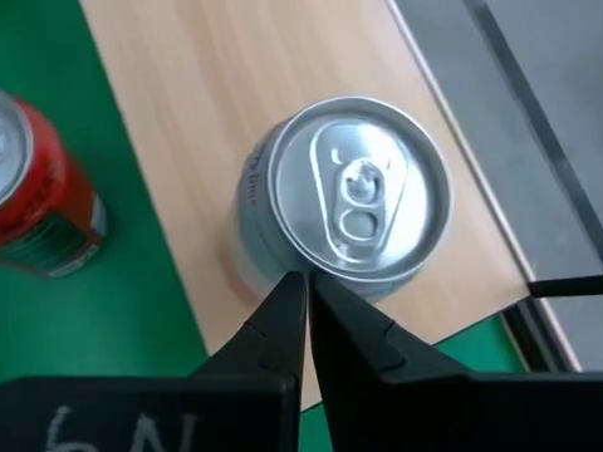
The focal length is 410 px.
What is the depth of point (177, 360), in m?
0.249
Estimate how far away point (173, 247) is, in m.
0.219
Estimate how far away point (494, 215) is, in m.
0.263
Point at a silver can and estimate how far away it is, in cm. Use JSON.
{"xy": [346, 200], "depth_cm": 10.9}
